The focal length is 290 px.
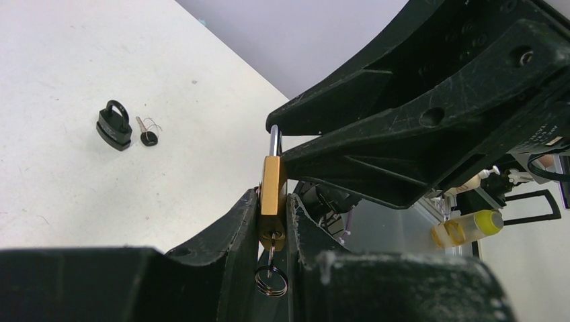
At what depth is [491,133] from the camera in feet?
0.379

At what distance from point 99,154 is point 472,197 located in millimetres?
1447

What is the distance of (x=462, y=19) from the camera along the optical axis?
0.129 meters

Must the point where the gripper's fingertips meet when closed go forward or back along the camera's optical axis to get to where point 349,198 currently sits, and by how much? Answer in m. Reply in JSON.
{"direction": "forward", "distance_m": 0.369}

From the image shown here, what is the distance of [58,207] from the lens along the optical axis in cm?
39.2

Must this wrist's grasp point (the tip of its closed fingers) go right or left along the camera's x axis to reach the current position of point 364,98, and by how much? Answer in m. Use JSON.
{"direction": "right", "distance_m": 0.049}

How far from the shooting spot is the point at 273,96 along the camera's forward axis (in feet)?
2.486

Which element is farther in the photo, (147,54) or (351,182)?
(147,54)

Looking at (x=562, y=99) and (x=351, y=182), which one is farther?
(x=351, y=182)

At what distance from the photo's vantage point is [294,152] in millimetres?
143

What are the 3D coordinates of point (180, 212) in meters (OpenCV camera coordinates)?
(-0.171, 0.079, 0.482)

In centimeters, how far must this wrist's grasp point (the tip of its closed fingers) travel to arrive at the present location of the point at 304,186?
47.8

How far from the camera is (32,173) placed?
394 mm

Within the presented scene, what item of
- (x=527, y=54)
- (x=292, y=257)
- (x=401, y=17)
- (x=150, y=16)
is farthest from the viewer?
(x=150, y=16)

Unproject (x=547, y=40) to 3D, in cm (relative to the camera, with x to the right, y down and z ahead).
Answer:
(8.6, -4.0, 9.3)

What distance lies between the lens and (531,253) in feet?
7.188

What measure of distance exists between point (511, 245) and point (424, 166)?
9.574 feet

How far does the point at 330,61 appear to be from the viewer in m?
0.732

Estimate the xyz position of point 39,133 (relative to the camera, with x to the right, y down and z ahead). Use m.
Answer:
(-0.358, -0.046, 0.422)

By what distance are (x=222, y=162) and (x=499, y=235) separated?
2842 mm

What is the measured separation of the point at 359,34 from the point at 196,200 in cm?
51.5

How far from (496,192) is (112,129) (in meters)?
1.460

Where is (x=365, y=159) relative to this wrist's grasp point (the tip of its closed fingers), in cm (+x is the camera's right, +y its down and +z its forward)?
(4.7, -1.9, -0.2)

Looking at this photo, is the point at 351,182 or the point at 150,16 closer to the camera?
the point at 351,182

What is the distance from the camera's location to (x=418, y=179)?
14.9 cm

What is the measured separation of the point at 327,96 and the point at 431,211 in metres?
0.918

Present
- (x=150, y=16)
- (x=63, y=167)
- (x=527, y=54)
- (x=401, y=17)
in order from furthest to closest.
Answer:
(x=150, y=16), (x=63, y=167), (x=401, y=17), (x=527, y=54)
